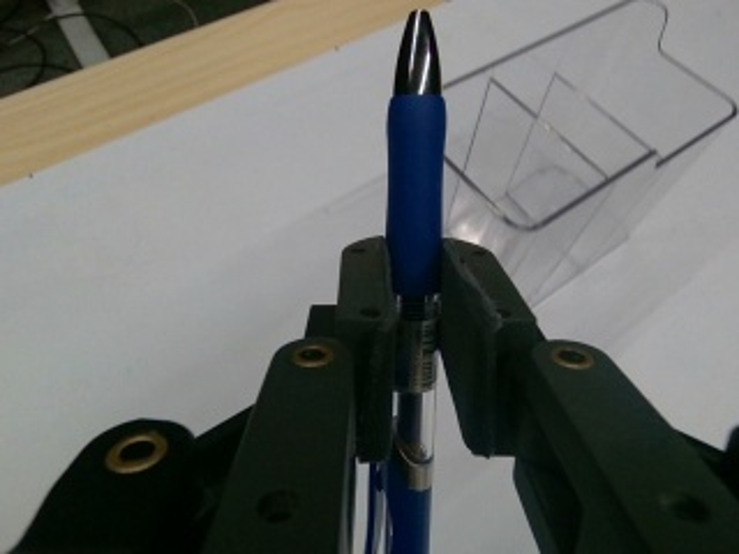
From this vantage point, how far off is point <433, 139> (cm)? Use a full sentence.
The image puts point <433, 139> at a depth of 9 cm.
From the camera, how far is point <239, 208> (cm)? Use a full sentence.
The depth of point <239, 208> is 27 cm.
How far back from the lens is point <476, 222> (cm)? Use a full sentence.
The depth of point <476, 222> is 16 cm.
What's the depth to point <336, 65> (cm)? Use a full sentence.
The distance from the camera to point <336, 65> comes out to 32 cm.
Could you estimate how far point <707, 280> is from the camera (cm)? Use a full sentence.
Seen from the camera, point <707, 280> lies at a depth of 25 cm.
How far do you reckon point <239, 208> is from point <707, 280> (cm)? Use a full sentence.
The distance separating point <239, 208> and point <707, 280> is roughly 24 cm.
